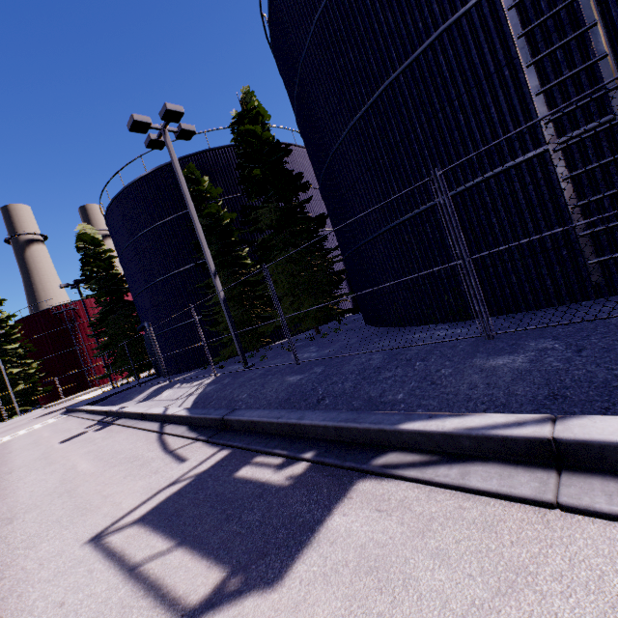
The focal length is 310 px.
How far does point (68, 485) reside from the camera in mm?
5816

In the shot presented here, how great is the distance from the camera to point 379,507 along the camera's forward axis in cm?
256

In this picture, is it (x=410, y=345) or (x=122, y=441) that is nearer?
(x=410, y=345)

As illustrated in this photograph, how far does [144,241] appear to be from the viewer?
63.8 feet

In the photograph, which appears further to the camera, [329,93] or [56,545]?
[329,93]

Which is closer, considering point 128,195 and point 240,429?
point 240,429

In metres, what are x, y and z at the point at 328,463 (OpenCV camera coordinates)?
(0.22, 1.71, 3.41)

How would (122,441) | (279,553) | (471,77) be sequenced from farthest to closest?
(122,441) > (471,77) > (279,553)

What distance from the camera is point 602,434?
83.3 inches

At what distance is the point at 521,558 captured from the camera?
1.78 metres

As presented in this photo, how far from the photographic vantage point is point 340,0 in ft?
25.8

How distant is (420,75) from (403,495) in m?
8.14

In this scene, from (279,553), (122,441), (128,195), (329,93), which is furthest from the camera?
(128,195)

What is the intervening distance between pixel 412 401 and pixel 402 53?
758 centimetres

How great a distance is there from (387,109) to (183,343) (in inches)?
666

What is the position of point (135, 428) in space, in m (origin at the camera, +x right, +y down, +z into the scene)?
(-4.86, 3.34, 8.66)

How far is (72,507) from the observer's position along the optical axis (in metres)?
4.70

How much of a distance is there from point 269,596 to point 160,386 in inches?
642

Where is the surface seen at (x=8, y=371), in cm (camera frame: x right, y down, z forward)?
(-3562, 738, 3659)

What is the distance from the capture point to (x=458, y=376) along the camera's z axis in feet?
15.7

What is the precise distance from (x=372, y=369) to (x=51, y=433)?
49.9 ft

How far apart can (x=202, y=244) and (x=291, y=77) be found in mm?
6999

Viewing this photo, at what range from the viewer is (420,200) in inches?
301
